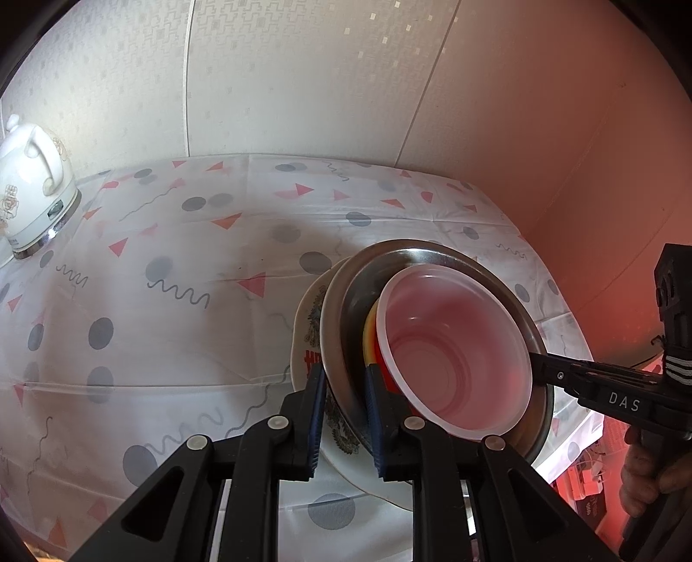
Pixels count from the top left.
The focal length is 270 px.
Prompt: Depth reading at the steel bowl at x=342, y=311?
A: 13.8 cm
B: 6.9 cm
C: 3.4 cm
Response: A

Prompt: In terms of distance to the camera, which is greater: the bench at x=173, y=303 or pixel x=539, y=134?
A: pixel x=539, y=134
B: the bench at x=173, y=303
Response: A

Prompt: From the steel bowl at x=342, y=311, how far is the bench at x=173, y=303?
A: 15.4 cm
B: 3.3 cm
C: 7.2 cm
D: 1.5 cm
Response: A

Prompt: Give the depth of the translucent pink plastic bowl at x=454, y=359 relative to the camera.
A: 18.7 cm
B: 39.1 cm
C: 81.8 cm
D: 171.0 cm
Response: A

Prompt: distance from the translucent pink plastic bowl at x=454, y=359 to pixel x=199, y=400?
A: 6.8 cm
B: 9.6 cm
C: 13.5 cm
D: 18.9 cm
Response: D

